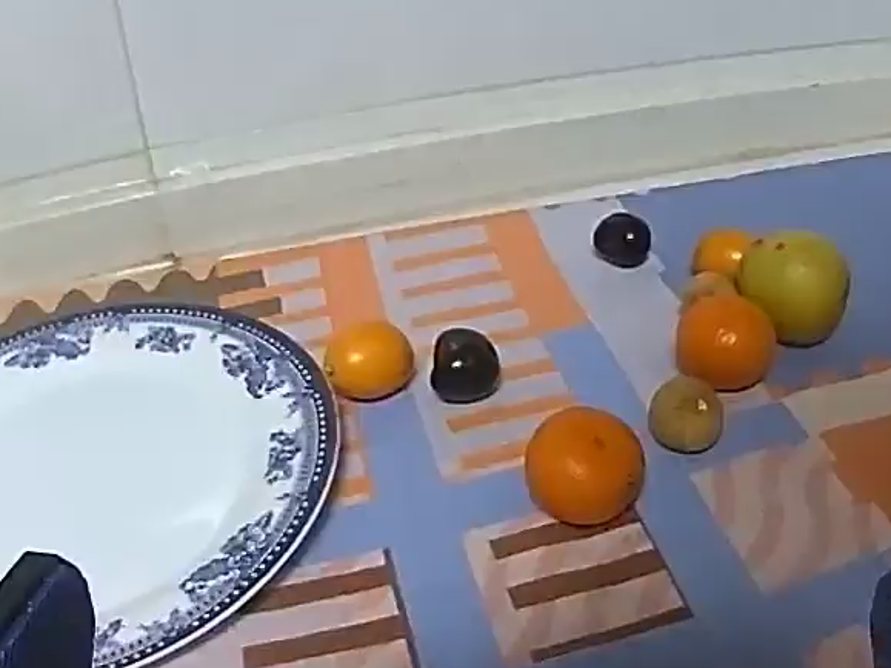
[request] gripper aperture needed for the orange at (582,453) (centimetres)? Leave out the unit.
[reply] 4.0
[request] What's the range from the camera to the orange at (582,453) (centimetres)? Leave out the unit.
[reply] 30.8
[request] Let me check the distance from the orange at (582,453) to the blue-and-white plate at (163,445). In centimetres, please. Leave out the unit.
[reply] 17.1
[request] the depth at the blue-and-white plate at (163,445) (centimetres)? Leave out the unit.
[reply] 36.4
